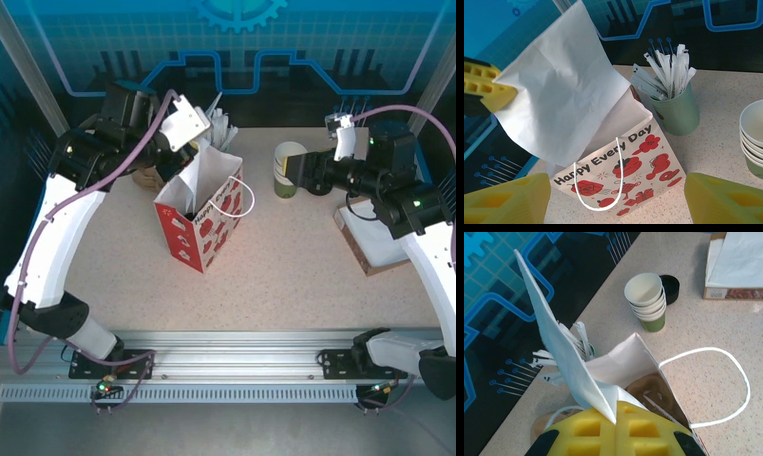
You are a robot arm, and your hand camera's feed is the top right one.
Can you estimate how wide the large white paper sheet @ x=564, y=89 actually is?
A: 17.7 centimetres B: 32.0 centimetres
A
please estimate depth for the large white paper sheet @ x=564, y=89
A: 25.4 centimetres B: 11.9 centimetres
A
